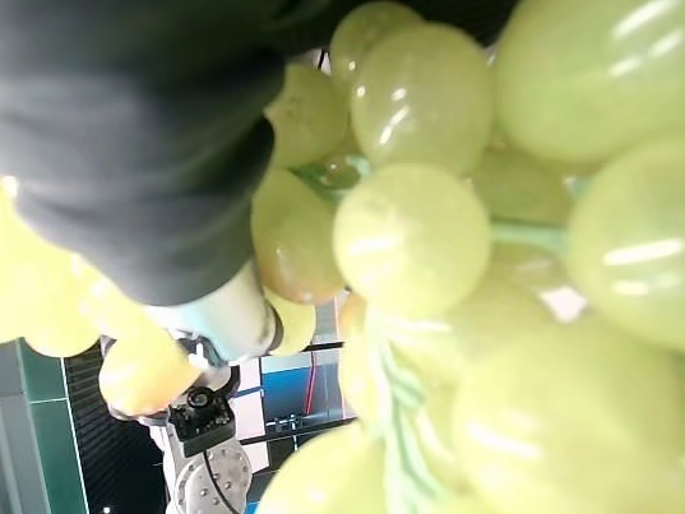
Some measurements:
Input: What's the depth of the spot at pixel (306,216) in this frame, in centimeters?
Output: Approximately 9.0 centimeters.
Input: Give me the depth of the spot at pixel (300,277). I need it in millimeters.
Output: Approximately 92 millimeters.
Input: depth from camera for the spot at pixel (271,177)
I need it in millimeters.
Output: Approximately 92 millimeters.
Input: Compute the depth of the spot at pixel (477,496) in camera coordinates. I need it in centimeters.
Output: Approximately 6.6 centimeters.
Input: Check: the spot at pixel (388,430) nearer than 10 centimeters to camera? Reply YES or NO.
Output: YES.
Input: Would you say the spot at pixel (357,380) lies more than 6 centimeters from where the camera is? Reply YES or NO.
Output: YES.
